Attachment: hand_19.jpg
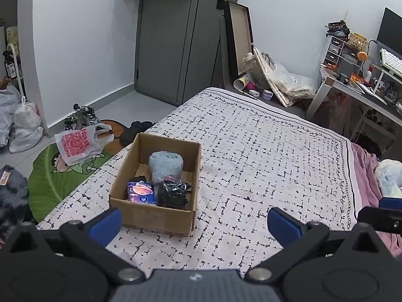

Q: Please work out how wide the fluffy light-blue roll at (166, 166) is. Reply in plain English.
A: About 7.5 cm across.
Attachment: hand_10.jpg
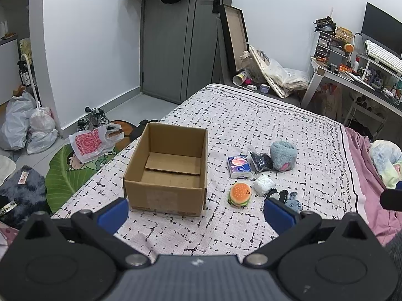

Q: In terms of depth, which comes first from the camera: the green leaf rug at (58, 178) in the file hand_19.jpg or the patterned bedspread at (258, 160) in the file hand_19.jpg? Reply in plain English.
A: The patterned bedspread.
